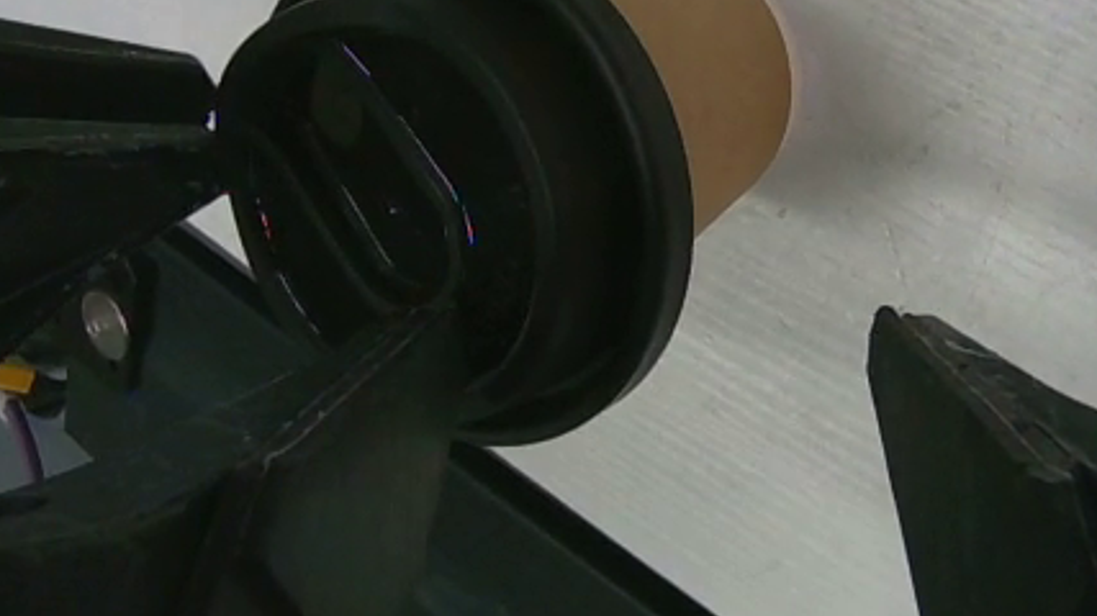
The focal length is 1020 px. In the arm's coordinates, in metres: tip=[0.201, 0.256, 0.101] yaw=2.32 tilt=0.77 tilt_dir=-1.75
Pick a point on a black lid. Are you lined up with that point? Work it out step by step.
Black lid: at (448, 124)
Where the gripper would land if lowered vertically: (678, 267)
Gap right in the image ≈ -0.028 m
Gap up in the image ≈ 0.023 m
Image right, in the arm's axes = (cos(yaw), sin(yaw)) = (cos(2.32), sin(2.32)) = (-0.681, 0.732)
Image up, in the arm's axes = (-sin(yaw), cos(yaw)) = (-0.732, -0.681)
Move = gap right * image right + gap up * image up = -0.028 * (-0.681, 0.732) + 0.023 * (-0.732, -0.681) = (0.002, -0.036) m
Target = tip + move = (0.201, 0.256) + (0.002, -0.036) = (0.203, 0.220) m
Length of the move = sqrt(0.002^2 + (-0.036)^2) = 0.036 m
Lined up (within 0.02 m)? 0.036 >= 0.02, so no
